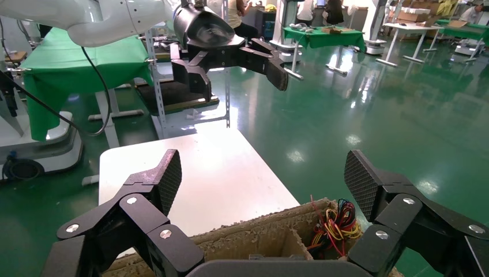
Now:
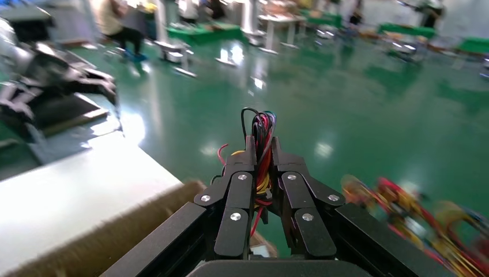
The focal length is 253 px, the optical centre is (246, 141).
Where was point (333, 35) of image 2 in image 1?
[475, 51]
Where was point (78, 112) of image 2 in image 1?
[195, 96]
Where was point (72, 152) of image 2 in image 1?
[183, 131]
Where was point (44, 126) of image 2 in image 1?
[166, 103]
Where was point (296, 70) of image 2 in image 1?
[418, 87]
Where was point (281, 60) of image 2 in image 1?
[398, 74]
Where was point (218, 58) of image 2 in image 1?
[327, 63]
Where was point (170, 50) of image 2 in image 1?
[282, 49]
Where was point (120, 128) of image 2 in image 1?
[226, 117]
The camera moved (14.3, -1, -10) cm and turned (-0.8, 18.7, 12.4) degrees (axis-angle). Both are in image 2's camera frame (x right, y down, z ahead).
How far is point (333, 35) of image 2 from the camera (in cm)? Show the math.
Same point in image 1: (475, 51)
Lens distortion: small
With the camera's turn undone = (475, 51) rotated by (0.8, -18.7, -12.4) degrees = (338, 33)
Disparity in x = 338 - 333 = 5 px, too small to triangulate
Depth: about 650.8 cm
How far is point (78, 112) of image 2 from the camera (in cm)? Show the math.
Same point in image 1: (195, 96)
Lens distortion: small
With the camera's turn undone = (195, 96) rotated by (0.8, -18.7, -12.4) degrees = (89, 109)
Disparity in x = 89 - 78 = 11 px
Pixels from centre = 89 - 246 = -157 px
Depth = (focal length * move right - pixels from centre * move ahead) / disparity = (253 * 14.3 - (-157) * (-10)) / 11 = (3617.9 - 1570) / 11 = 2047.9 / 11 = 186.2 cm
